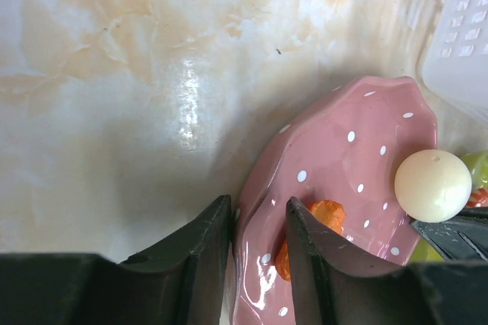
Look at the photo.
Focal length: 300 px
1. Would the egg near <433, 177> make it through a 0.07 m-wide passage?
yes
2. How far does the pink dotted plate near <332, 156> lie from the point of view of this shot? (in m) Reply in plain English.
The camera is 0.175 m from the pink dotted plate near <332, 156>.
